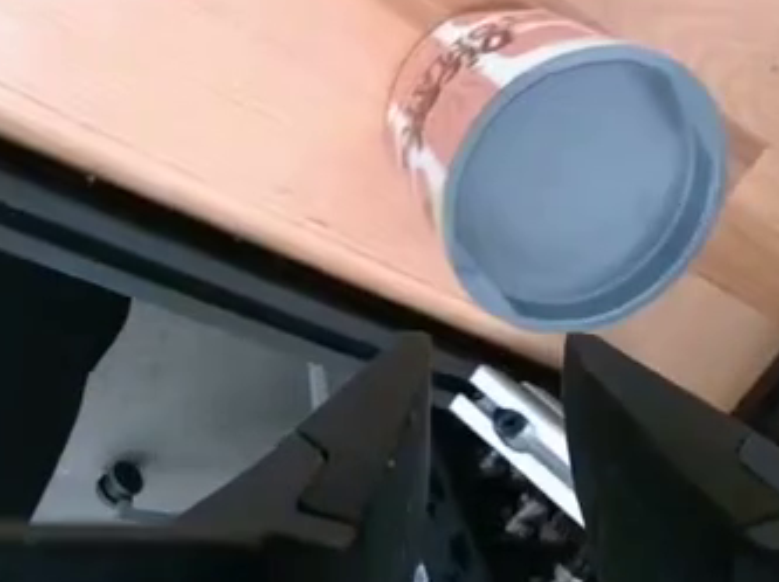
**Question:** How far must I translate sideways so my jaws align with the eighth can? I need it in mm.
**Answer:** 16 millimetres to the right

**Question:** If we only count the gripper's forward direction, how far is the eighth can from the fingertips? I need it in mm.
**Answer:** 50 millimetres

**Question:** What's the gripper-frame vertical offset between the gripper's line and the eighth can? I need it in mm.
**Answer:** 14 millimetres up

